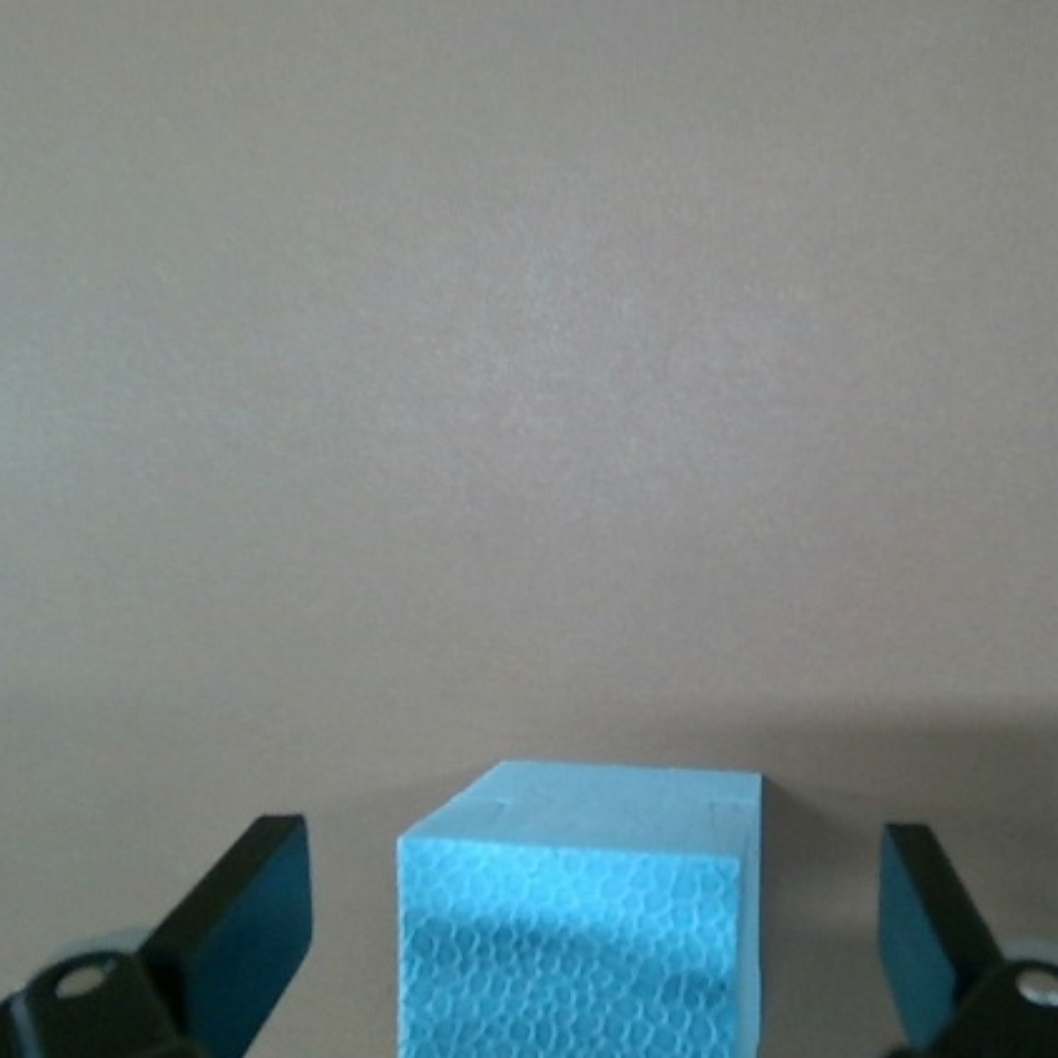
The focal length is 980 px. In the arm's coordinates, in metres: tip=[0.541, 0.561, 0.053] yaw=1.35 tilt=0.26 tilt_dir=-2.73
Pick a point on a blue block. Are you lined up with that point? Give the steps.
Blue block: pixel (581, 938)
Spot straight below the gripper: (603, 842)
Gap right in the image ≈ -0.003 m
Gap up in the image ≈ -0.015 m
Image right, in the arm's axes = (cos(yaw), sin(yaw)) = (cos(1.35), sin(1.35)) = (0.219, 0.976)
Image up, in the arm's axes = (-sin(yaw), cos(yaw)) = (-0.976, 0.219)
Move = gap right × image right + gap up × image up = -0.003 × (0.219, 0.976) + (-0.015) × (-0.976, 0.219) = (0.014, -0.006) m
New position = tip + move = (0.541, 0.561) + (0.014, -0.006) = (0.555, 0.555) m
Distance to move = √(0.014² + (-0.006)²) = 0.015 m
Lined up (within 0.02 m)? 0.015 < 0.02, so yes
